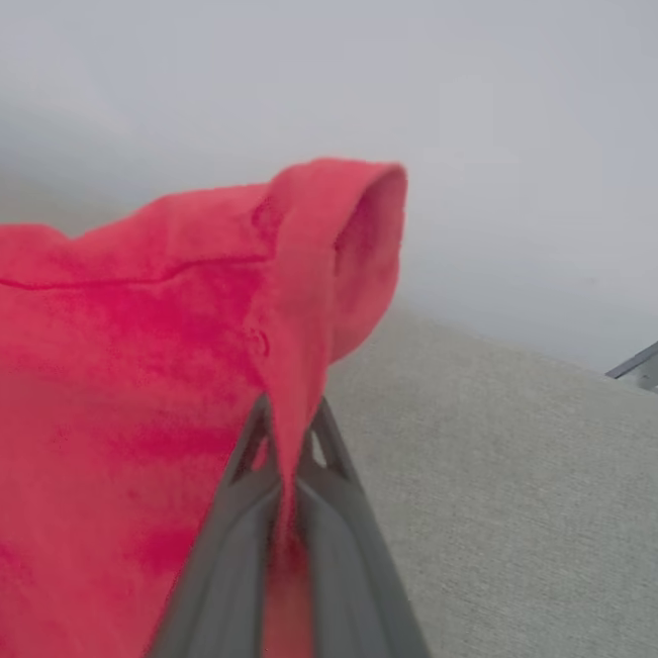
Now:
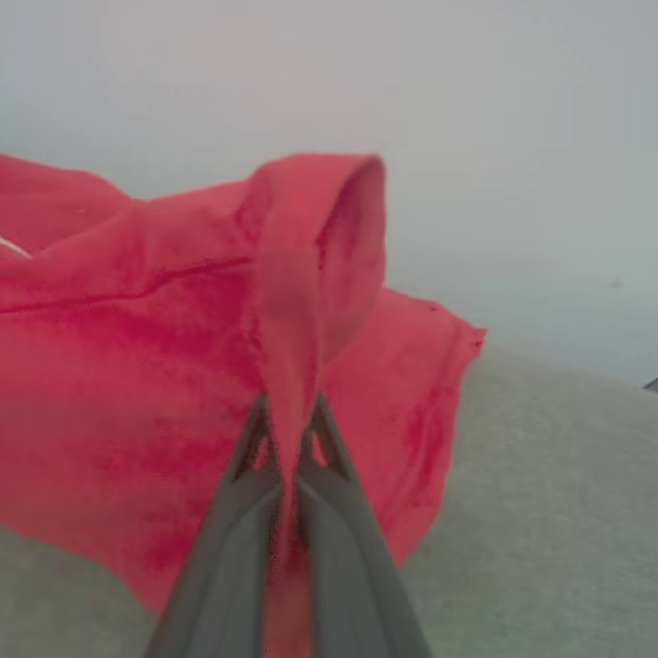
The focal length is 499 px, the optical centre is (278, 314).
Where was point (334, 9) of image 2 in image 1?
[362, 42]
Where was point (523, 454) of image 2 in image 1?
[474, 388]
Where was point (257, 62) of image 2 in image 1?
[303, 77]
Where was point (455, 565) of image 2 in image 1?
[407, 453]
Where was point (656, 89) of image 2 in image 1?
[626, 109]
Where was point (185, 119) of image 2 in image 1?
[247, 116]
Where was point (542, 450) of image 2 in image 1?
[490, 387]
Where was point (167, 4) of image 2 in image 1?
[235, 34]
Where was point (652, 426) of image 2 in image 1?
[587, 377]
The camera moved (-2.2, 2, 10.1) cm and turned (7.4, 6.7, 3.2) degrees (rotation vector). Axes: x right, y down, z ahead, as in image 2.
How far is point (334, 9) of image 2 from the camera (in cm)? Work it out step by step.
Match in image 1: (362, 42)
Lens distortion: small
With the camera's turn undone = (362, 42) rotated by (-7.4, -6.7, -3.2) degrees = (287, 121)
Shift in y = 121 - 9 = 112 px
Pixels from centre = 121 - 314 = -193 px
Depth = (focal length * move down - pixels from centre * move ahead) / shift = (499 * 2 - (-193) * 10.1) / 112 = (998 - (-1949.3)) / 112 = 2947.3 / 112 = 26.3 cm
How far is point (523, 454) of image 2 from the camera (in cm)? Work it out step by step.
Match in image 1: (474, 388)
Lens distortion: small
With the camera's turn undone = (474, 388) rotated by (-7.4, -6.7, -3.2) degrees = (419, 442)
Shift in x = 419 - 523 = -104 px
Pixels from centre = 419 - 278 = 141 px
Depth = (focal length * move right - pixels from centre * move ahead) / shift = (499 * (-2.2) - 141 * 10.1) / (-104) = (-1097.8 - 1424.1) / (-104) = -2521.9 / (-104) = 24.2 cm
